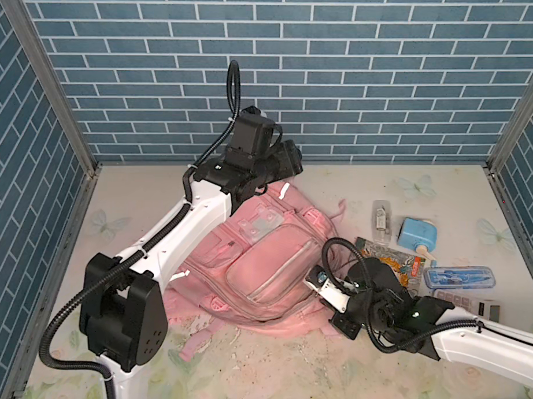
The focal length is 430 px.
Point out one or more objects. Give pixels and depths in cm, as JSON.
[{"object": "blue pencil sharpener", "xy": [414, 232], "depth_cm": 102.5}, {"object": "clear plastic eraser case", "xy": [382, 209], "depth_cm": 111.6}, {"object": "blue geometry set case", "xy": [440, 278], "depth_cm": 99.1}]
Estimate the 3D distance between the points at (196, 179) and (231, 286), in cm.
36.1
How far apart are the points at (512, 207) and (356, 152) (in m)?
0.464
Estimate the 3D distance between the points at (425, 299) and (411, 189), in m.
0.589
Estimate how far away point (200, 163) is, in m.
0.683
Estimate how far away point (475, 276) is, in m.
0.989
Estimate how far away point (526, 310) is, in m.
0.958
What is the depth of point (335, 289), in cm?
73.9
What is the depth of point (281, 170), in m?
0.796
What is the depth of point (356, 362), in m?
0.877
